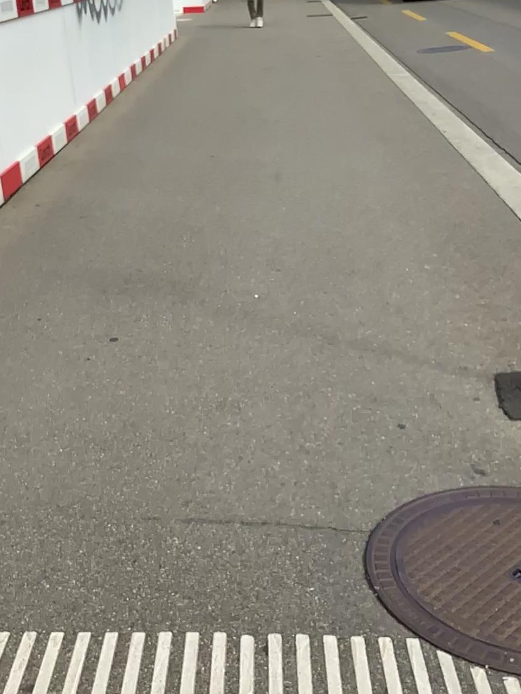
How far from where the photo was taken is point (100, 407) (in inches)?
126

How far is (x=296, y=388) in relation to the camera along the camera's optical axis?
3.32 metres

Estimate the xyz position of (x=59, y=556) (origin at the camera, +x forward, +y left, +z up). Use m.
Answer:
(2.43, 0.50, -0.52)

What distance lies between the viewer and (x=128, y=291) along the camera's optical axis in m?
4.27

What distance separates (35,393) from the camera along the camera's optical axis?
3.31 m

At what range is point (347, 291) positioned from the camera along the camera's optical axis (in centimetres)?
419

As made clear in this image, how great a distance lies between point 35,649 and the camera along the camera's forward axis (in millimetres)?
2094

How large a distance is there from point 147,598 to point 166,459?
666 mm

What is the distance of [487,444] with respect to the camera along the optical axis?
293 cm

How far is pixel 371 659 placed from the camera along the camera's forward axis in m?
2.08

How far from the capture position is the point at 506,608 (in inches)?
88.0

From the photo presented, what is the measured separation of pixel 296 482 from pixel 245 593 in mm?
523

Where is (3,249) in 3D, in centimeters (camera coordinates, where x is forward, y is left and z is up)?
(488, 127, 48)

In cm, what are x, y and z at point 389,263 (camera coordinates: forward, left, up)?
(451, -58, 37)
